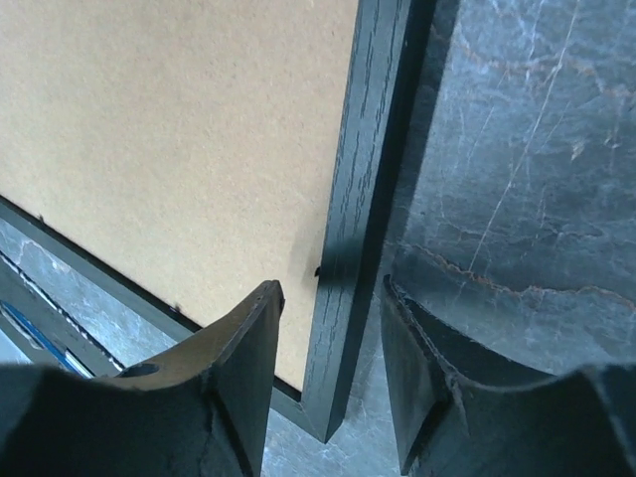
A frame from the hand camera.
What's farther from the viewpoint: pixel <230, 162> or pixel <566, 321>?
Pixel <230, 162>.
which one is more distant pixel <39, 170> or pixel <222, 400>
Pixel <39, 170>.
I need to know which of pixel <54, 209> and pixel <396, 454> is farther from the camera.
Pixel <54, 209>.
